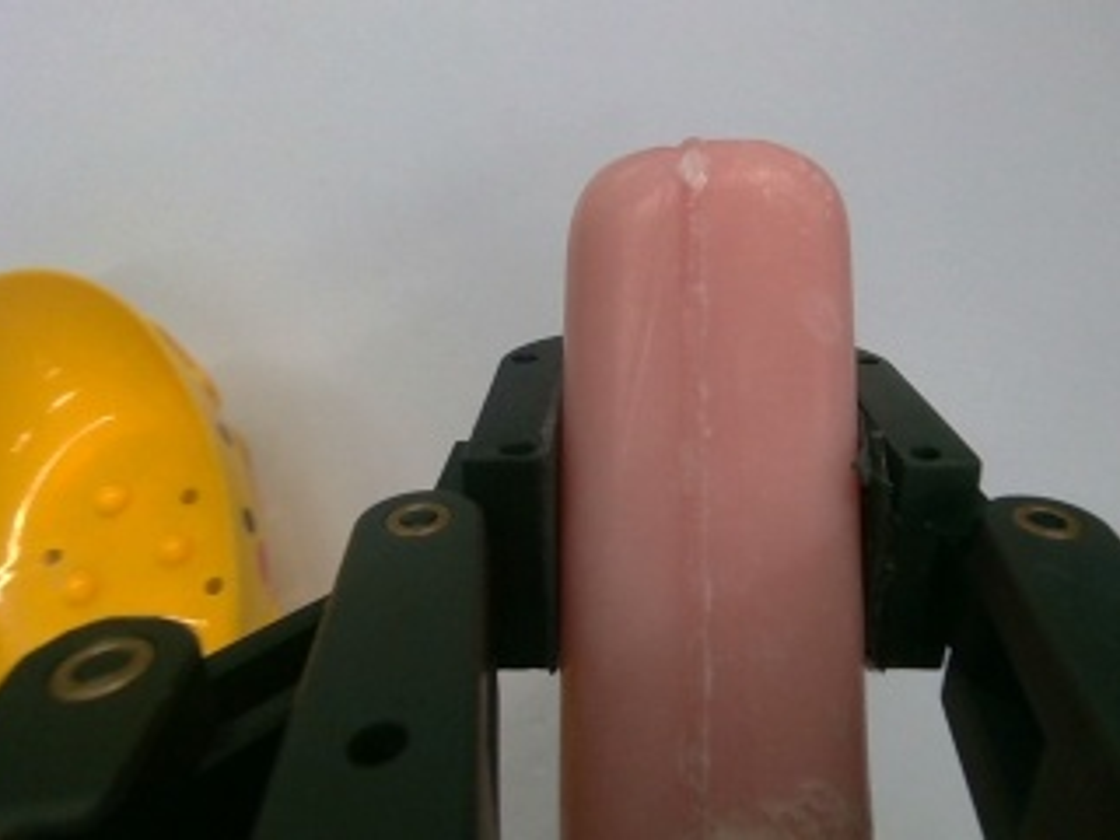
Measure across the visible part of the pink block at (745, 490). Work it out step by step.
Physical span ≈ 3.1 cm
Edges: (565, 490), (855, 490)
Span in pixels = 855 − 565 = 290 px
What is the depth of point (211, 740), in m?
0.06
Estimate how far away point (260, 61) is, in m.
0.27
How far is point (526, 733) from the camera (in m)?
0.19
